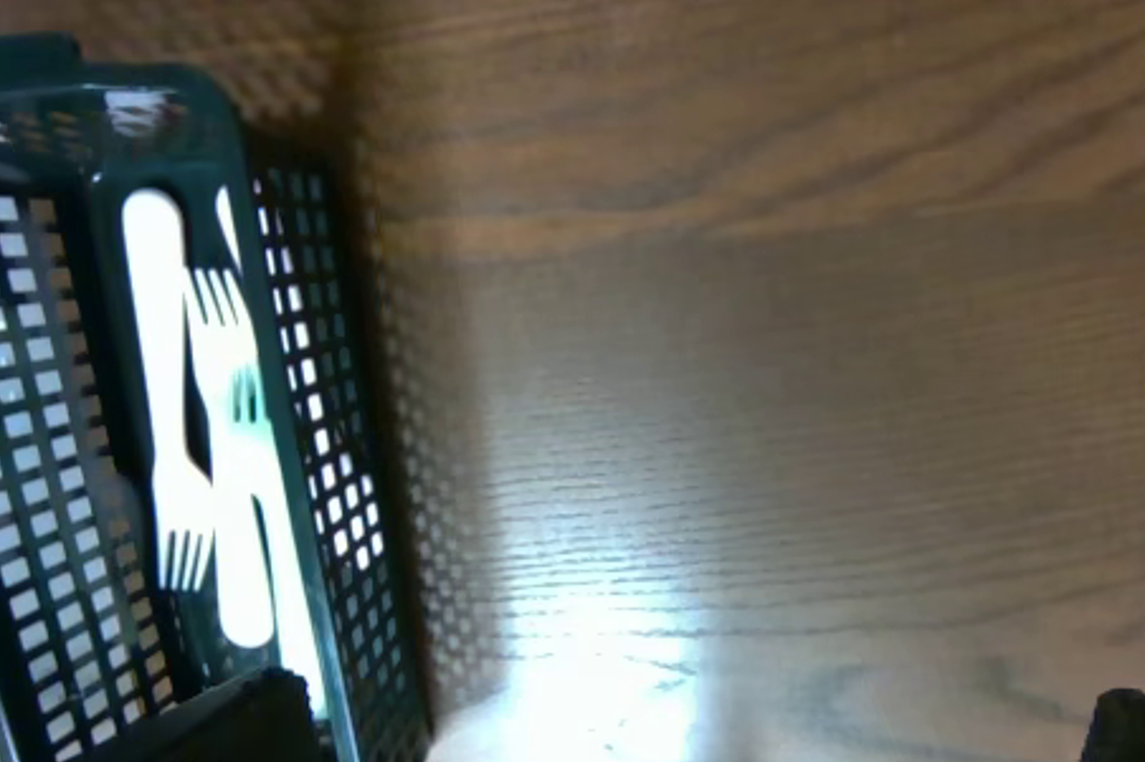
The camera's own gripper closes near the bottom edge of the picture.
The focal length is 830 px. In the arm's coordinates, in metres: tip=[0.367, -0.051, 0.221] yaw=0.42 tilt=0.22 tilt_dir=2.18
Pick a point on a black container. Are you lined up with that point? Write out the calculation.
Black container: pixel (31, 132)
Where the gripper would land: (719, 402)
Gap right in the image: about -0.216 m
Gap up in the image: about 0.092 m
Image right, in the arm's axes = (cos(yaw), sin(yaw)) = (cos(0.42), sin(0.42)) = (0.913, 0.408)
Image up, in the arm's axes = (-sin(yaw), cos(yaw)) = (-0.408, 0.913)
Move = gap right * image right + gap up * image up = -0.216 * (0.913, 0.408) + 0.092 * (-0.408, 0.913) = (-0.235, -0.004) m
New position = tip + move = (0.367, -0.051) + (-0.235, -0.004) = (0.132, -0.055) m
Distance to move = sqrt((-0.235)^2 + (-0.004)^2) = 0.235 m
Lined up (within 0.02 m)? 0.235 >= 0.02, so no
